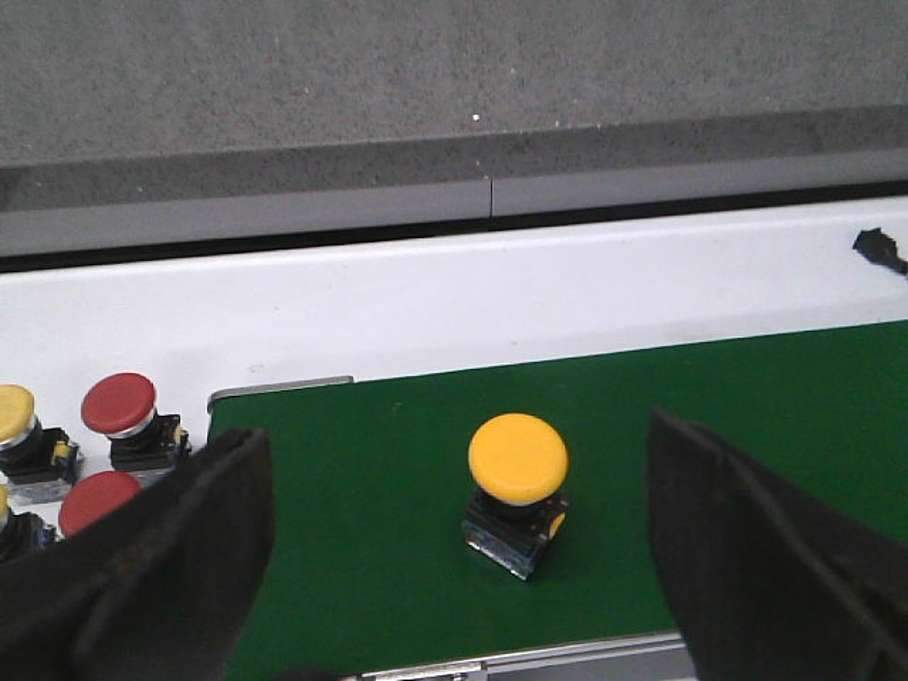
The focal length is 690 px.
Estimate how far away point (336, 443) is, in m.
0.359
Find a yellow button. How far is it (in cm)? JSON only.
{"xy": [518, 454], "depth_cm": 27.5}
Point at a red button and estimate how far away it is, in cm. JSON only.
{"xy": [102, 493], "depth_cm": 33.6}
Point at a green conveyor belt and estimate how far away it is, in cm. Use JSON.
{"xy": [376, 585], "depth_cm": 31.0}
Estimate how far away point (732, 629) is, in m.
0.089
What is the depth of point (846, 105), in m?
0.502
